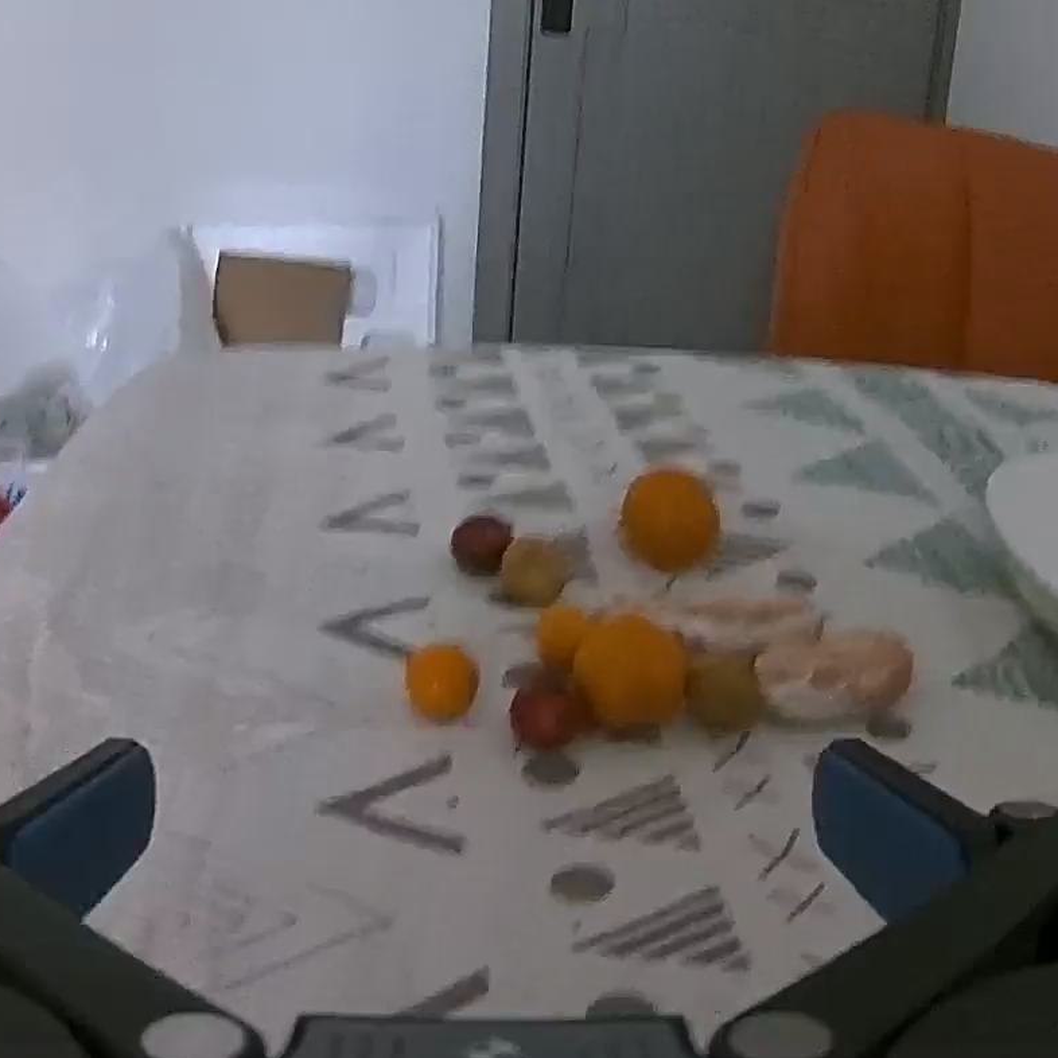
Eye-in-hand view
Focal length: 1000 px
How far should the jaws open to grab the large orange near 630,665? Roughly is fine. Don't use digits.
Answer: Forty millimetres
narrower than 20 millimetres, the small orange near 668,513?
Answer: No
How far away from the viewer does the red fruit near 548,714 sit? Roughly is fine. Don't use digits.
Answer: Three hundred forty-four millimetres
